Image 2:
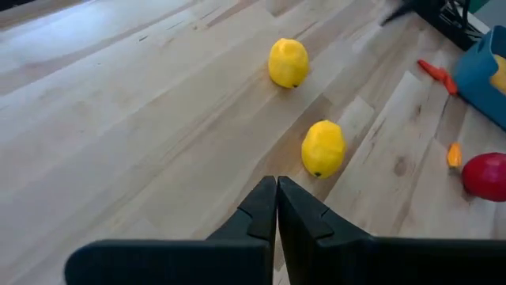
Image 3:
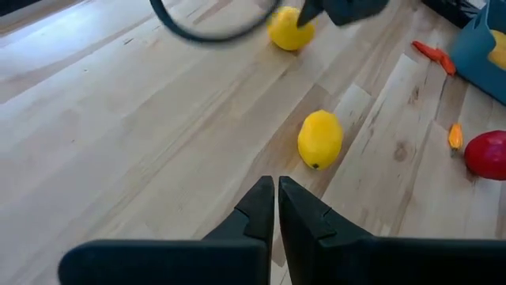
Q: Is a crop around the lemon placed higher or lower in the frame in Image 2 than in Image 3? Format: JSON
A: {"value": "higher"}
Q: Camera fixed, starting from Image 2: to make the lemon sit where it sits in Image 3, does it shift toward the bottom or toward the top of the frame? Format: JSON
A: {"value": "toward the bottom"}
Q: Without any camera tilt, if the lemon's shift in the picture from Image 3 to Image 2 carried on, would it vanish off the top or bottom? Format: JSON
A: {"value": "top"}
